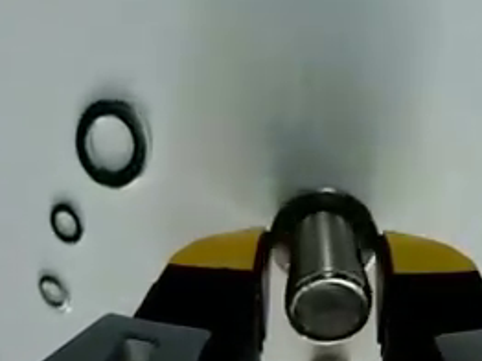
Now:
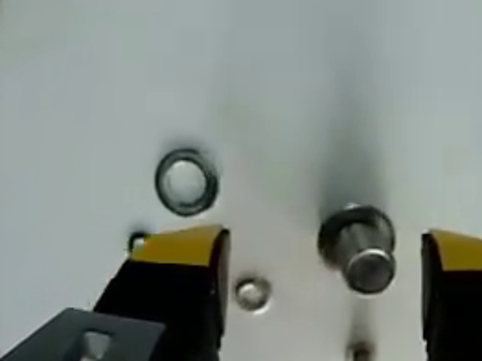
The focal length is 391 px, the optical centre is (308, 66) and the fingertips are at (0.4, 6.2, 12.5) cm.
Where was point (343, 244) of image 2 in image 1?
[304, 240]
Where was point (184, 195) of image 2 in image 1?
[110, 161]
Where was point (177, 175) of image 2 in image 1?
[102, 135]
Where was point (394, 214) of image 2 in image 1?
[373, 202]
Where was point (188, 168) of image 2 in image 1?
[115, 126]
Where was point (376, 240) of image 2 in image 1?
[343, 251]
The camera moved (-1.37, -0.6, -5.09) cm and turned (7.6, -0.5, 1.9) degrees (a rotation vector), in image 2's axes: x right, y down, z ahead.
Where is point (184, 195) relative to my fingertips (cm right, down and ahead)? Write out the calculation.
Same point in image 1: (110, 161)
Lens distortion: too large to triangulate
Estimated depth ≈ 18.9 cm
Right of the camera ≈ -6.5 cm
Down from the camera ≈ 6.8 cm
Offset = (right, down, depth) - fingertips = (-6.5, 6.8, 18.9) - (0.4, 6.2, 12.5) = (-6.9, 0.6, 6.4) cm
If I closed now, would that point be between the fingertips? no
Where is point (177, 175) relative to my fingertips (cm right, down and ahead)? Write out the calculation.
Same point in image 1: (102, 135)
Lens distortion: too large to triangulate
Estimated depth ≈ 19.1 cm
Right of the camera ≈ -6.9 cm
Down from the camera ≈ 5.7 cm
Offset = (right, down, depth) - fingertips = (-6.9, 5.7, 19.1) - (0.4, 6.2, 12.5) = (-7.3, -0.5, 6.6) cm
If I closed now, would that point be between the fingertips? no
